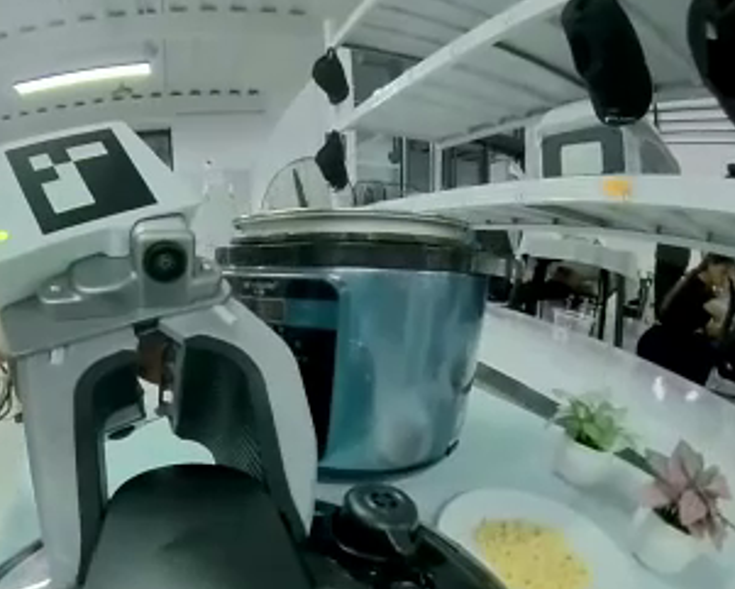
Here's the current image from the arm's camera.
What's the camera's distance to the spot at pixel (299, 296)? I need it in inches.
10.1 in
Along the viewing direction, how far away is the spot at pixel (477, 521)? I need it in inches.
10.6 in
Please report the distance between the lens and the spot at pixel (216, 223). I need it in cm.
431.9 cm
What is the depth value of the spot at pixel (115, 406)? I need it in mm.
133 mm
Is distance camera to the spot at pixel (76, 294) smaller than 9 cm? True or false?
false
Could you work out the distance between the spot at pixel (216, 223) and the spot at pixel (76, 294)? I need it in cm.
459.0 cm
